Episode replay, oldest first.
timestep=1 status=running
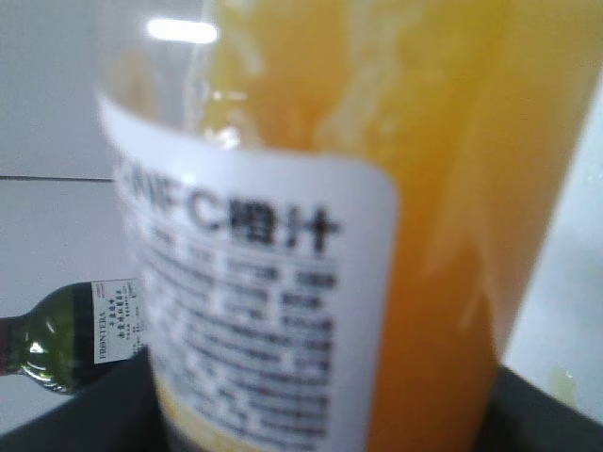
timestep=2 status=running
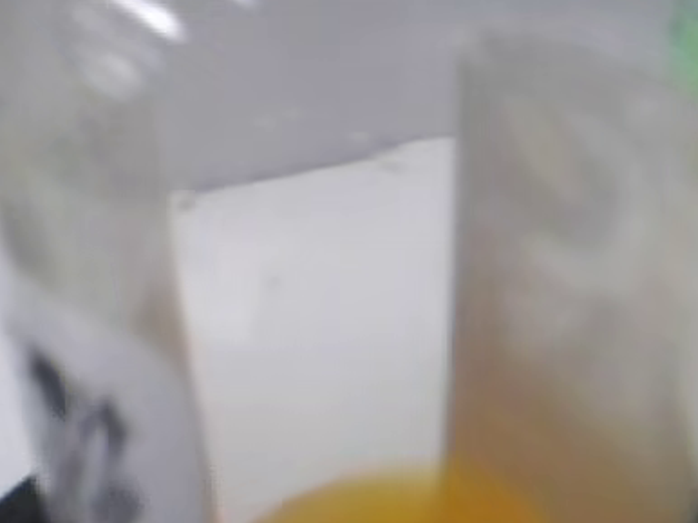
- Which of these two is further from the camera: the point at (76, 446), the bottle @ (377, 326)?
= bottle @ (377, 326)
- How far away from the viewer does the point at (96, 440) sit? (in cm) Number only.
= 20.1
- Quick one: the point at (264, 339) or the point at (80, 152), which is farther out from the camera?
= point at (80, 152)
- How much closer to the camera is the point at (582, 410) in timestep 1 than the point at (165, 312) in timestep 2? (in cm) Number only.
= 10.6
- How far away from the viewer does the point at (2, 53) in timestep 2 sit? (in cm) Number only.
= 28.2
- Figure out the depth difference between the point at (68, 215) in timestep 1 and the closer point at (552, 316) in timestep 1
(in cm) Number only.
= 23.3
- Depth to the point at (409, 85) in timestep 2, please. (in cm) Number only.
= 32.7
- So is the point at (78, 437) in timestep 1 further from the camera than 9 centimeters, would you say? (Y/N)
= N
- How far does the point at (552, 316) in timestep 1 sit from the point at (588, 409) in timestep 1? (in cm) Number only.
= 2.8
